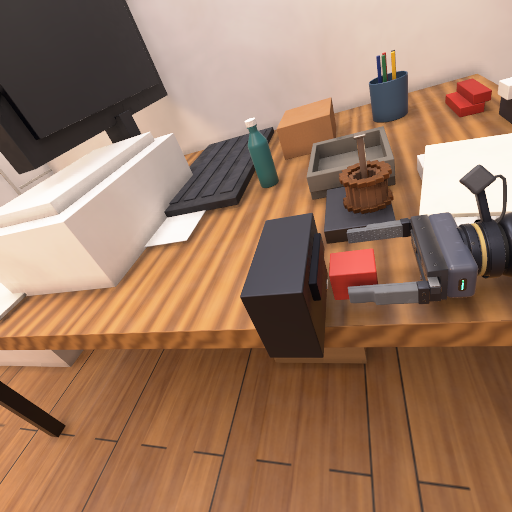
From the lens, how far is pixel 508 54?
989 mm

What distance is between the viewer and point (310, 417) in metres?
1.057

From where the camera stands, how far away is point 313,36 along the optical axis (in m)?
1.066

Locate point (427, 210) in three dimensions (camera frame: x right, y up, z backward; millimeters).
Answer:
(271, 72, -481)

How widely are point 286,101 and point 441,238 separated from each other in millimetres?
1049

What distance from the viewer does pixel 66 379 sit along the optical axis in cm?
159.6

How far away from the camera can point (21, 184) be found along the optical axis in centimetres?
153.0

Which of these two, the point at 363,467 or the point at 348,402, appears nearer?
the point at 363,467

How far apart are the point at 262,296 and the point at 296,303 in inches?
1.49

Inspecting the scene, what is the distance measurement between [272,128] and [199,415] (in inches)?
46.38

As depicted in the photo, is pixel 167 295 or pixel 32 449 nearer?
pixel 167 295

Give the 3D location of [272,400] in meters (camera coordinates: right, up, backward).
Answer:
(0.062, -0.545, -1.149)

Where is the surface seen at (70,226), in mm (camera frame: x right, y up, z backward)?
(-367, 58, -601)

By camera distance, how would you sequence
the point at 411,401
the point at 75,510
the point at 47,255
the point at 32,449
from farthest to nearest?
the point at 32,449 → the point at 75,510 → the point at 411,401 → the point at 47,255

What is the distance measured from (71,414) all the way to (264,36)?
5.856ft

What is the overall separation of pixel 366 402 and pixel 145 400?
0.920m

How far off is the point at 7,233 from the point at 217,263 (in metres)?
0.456

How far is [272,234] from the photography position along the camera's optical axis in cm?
42.5

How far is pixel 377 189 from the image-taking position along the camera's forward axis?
53.0 centimetres

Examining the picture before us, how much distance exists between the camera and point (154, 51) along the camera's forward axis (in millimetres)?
1201

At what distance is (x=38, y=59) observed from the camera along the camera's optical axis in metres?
0.723

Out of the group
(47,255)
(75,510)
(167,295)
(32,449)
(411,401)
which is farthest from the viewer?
(32,449)

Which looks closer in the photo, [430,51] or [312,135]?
[312,135]
